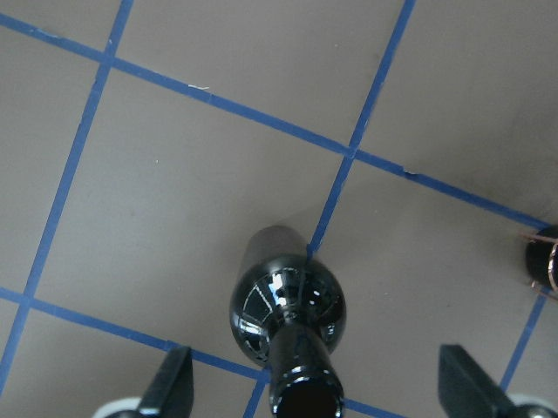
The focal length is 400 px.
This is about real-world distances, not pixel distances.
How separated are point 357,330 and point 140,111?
0.298 metres

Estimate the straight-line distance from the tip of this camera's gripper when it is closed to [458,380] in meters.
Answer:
0.054

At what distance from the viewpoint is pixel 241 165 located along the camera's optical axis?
382mm

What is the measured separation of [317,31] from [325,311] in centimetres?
26.4

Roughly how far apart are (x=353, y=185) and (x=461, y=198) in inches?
4.30

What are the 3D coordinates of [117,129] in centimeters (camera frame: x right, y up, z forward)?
(-15.3, 7.3, 37.2)

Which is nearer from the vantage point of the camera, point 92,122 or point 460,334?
point 92,122

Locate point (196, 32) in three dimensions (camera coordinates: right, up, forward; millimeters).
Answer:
(-79, 160, 367)

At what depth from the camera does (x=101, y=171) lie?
1.232 feet

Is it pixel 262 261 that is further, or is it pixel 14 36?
pixel 14 36

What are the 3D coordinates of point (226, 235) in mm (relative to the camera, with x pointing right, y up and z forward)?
(-54, -26, 388)

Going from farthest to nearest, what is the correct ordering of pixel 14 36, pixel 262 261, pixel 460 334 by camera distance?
pixel 460 334
pixel 14 36
pixel 262 261

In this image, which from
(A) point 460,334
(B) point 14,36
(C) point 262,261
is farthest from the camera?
(A) point 460,334

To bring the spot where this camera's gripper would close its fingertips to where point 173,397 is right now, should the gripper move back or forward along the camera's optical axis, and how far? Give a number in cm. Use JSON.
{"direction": "back", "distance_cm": 3.9}

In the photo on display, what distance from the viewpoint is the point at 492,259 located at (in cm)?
40.6

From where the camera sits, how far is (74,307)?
1.270 ft

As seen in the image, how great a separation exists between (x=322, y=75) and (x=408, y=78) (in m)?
0.083

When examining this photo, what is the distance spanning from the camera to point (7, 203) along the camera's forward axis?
0.374 m

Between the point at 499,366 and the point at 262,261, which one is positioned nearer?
the point at 262,261

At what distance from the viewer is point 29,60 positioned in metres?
0.362

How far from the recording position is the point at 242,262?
378 mm

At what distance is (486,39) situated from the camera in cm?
38.3

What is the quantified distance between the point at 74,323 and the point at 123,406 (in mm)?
96

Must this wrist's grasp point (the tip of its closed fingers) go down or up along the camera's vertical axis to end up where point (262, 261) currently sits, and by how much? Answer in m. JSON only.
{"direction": "up", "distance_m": 0.025}

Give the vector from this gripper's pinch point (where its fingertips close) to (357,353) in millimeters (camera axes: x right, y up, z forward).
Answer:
(64, -89, 248)

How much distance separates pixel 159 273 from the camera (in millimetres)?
388

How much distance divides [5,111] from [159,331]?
248 mm
